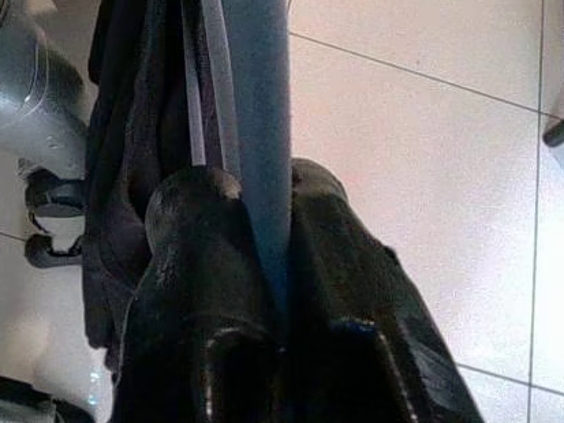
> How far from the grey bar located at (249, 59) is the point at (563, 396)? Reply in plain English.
The segment joining the point at (563, 396) and the grey bar located at (249, 59) has a length of 1.006 m.
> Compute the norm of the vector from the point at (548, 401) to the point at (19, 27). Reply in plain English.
Measured point to point, the point at (548, 401) and the point at (19, 27) are 0.908 m apart.
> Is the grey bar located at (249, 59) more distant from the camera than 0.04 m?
Yep
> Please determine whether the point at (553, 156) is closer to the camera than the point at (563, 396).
Nope
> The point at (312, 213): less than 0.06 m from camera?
Nope
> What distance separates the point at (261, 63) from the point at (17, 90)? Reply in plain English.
The distance separating the point at (261, 63) and the point at (17, 90) is roughly 0.354 m.
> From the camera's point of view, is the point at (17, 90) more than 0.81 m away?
Nope
